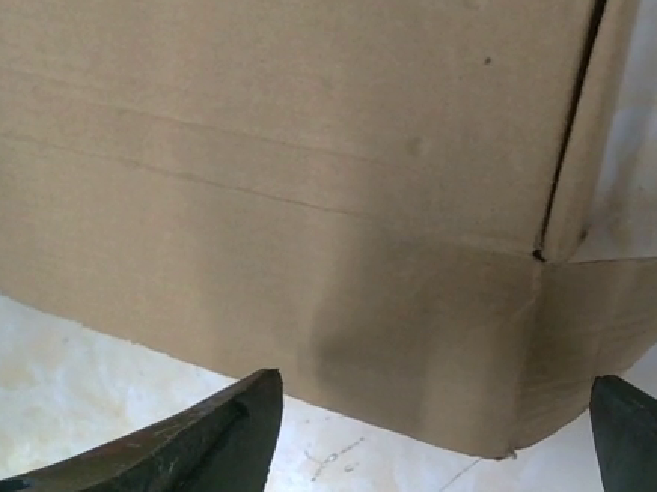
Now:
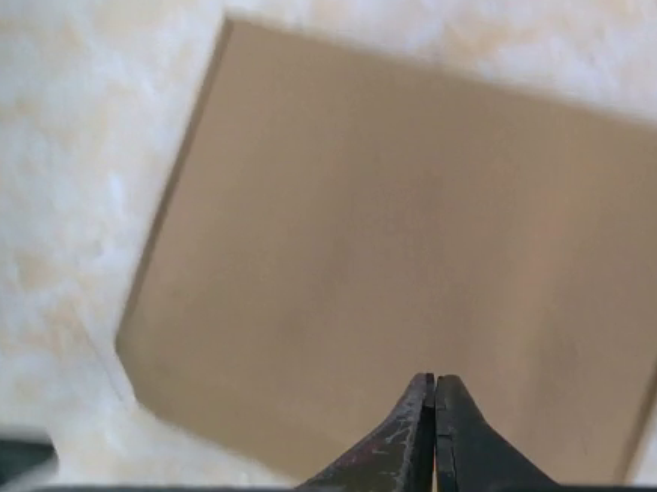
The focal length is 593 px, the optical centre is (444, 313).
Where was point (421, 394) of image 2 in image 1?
on the gripper
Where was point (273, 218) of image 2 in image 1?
out of view
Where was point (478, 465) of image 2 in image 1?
on the gripper
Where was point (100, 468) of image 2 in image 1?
out of view
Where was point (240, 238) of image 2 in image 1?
out of view
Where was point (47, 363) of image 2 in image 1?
out of view
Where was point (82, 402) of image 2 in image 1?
out of view
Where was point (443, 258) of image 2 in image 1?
out of view
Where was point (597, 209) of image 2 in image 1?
out of view
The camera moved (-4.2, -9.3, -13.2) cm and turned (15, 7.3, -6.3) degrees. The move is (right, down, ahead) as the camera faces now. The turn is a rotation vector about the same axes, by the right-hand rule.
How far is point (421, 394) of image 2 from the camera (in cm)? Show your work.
In image 1: it moves with the camera, so can't triangulate
Estimated depth ~ 12.8 cm
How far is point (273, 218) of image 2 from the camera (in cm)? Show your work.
In image 1: out of view, so can't triangulate
Estimated depth ~ 28.7 cm
